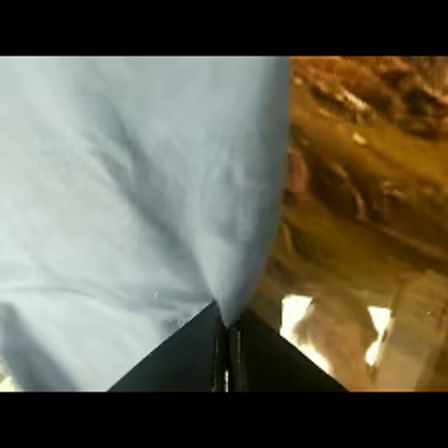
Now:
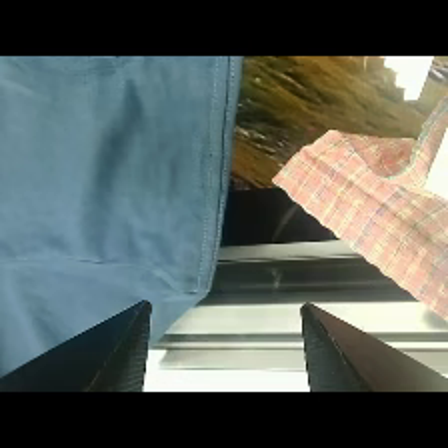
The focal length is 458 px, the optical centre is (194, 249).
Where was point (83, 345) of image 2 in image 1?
on the gripper
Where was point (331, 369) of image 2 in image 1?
on the gripper
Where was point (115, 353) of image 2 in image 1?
on the gripper
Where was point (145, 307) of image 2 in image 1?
on the gripper
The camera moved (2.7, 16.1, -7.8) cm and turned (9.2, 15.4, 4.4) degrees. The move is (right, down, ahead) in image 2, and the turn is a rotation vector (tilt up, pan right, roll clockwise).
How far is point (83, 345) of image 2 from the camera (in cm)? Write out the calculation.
Same point in image 1: it moves with the camera, so can't triangulate
Depth by eye ≈ 12.5 cm
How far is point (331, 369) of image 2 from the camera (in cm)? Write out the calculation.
Same point in image 1: it moves with the camera, so can't triangulate
Depth by eye ≈ 14.2 cm
